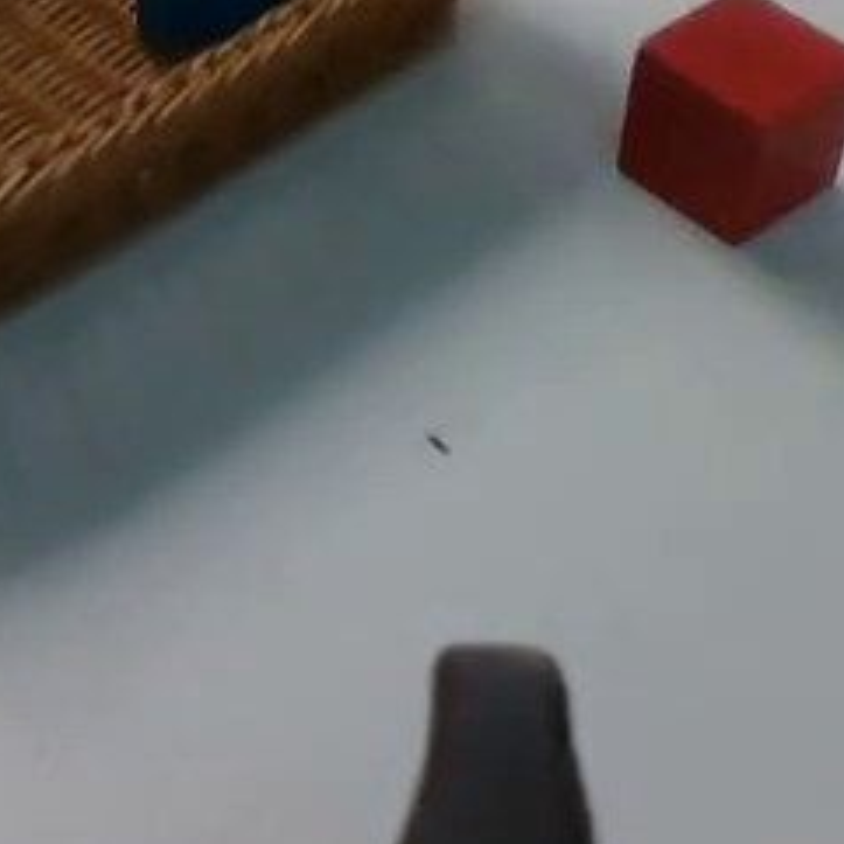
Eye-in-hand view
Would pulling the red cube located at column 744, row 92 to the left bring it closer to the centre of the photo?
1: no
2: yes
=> 2
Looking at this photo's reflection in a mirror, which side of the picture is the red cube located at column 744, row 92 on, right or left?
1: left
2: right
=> 1
